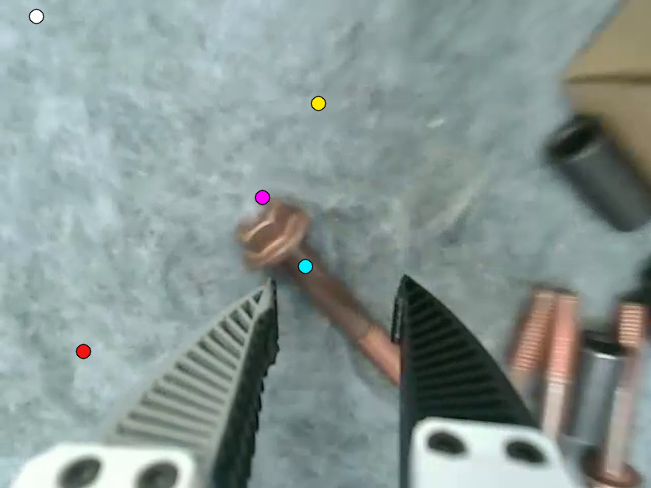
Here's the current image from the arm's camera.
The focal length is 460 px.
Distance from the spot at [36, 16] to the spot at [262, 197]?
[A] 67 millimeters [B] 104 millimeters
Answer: [A]
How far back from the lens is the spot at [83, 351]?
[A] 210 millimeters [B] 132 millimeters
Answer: [B]
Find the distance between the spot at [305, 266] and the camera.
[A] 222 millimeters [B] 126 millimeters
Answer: [B]
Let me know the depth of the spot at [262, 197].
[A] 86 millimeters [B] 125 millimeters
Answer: [B]
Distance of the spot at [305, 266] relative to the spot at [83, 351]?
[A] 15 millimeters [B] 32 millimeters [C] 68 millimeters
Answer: [C]
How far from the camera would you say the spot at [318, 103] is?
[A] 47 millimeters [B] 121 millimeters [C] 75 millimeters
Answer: [B]
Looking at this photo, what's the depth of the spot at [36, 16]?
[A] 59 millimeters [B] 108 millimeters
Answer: [B]
